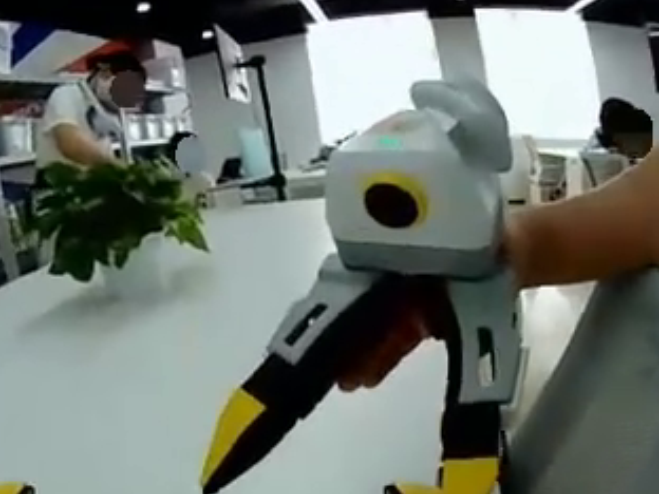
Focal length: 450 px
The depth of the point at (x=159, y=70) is 4091 mm.
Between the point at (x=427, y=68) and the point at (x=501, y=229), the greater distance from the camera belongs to the point at (x=427, y=68).
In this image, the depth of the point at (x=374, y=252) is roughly 202 mm.
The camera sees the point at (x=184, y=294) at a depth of 823 mm.
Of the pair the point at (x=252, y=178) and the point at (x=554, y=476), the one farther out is the point at (x=252, y=178).
